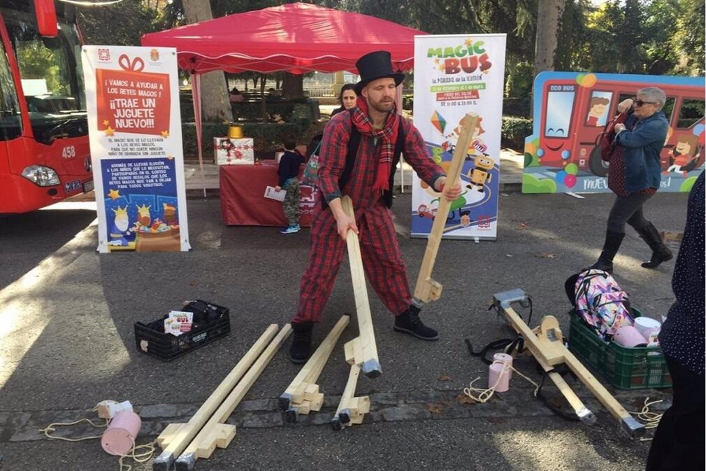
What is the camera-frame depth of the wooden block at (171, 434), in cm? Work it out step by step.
Edges: (184, 422), (160, 448)
Actual size across the view: about 19.0 cm
Size in pixels = sqrt((184 - 160)^2 + (448 - 422)^2) = 35 px
Focal length: about 540 px
Distance = focal length * actual size / size in pixels = 540 * 19.0 / 35 = 293.1 cm
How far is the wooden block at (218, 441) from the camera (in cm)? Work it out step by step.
Edges: (231, 424), (202, 458)
Actual size across the view: about 24.0 cm
Size in pixels = sqrt((231 - 202)^2 + (458 - 424)^2) = 45 px
Distance = focal length * actual size / size in pixels = 540 * 24.0 / 45 = 288.0 cm
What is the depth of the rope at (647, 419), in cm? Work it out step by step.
Edges: (660, 399), (641, 441)
Actual size across the view: about 27.3 cm
Size in pixels = sqrt((660 - 641)^2 + (441 - 399)^2) = 46 px
Distance = focal length * actual size / size in pixels = 540 * 27.3 / 46 = 320.5 cm
